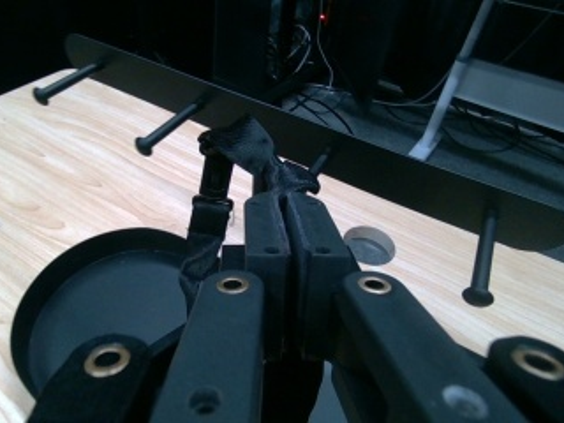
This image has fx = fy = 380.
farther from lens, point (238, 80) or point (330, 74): Point (330, 74).
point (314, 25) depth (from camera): 170 centimeters.
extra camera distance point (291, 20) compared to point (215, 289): 155 centimeters.
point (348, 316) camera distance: 7 centimeters.
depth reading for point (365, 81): 165 centimeters.
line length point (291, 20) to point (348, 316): 176 centimeters.
